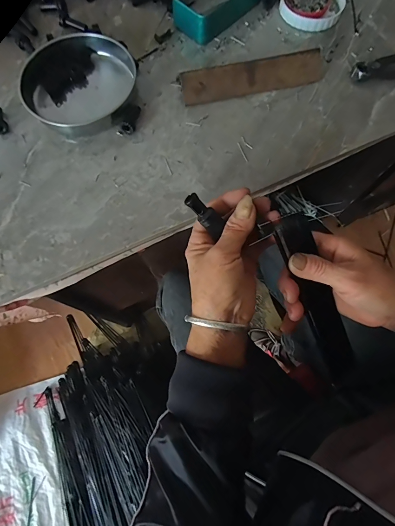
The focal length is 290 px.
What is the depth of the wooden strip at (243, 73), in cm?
37.0
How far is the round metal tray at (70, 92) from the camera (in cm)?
37.3
